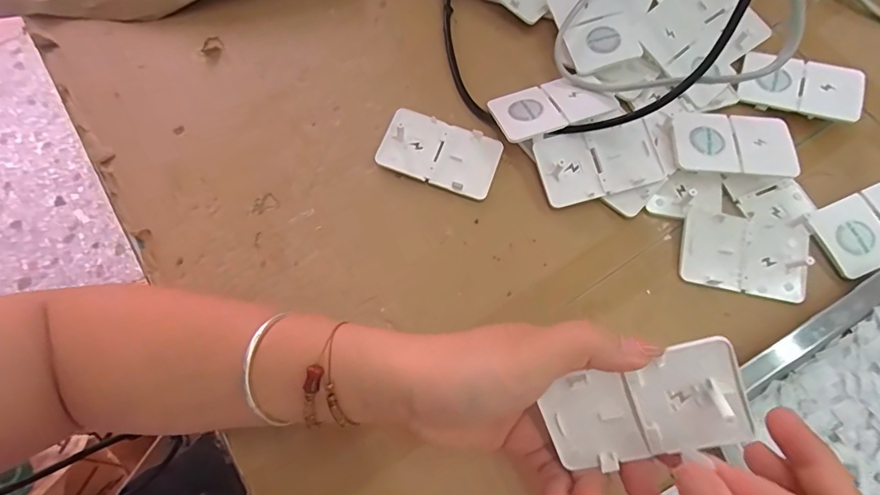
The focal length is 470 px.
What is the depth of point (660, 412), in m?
0.21
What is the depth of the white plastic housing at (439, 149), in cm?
35.2
